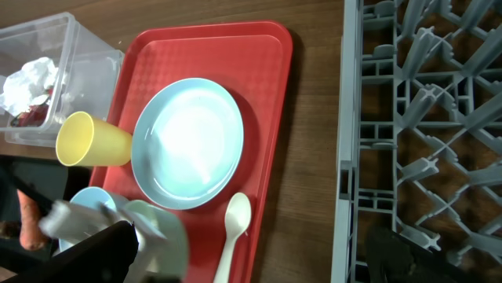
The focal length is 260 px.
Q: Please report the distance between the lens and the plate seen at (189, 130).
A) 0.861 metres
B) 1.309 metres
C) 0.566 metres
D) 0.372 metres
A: D) 0.372 metres
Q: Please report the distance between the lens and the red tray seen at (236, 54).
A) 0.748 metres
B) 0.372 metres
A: B) 0.372 metres
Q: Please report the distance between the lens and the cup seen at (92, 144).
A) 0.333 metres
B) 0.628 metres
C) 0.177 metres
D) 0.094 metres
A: A) 0.333 metres
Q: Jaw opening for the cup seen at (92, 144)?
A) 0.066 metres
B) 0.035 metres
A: A) 0.066 metres
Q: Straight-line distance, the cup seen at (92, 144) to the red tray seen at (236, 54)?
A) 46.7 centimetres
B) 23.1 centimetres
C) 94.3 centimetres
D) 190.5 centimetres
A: B) 23.1 centimetres
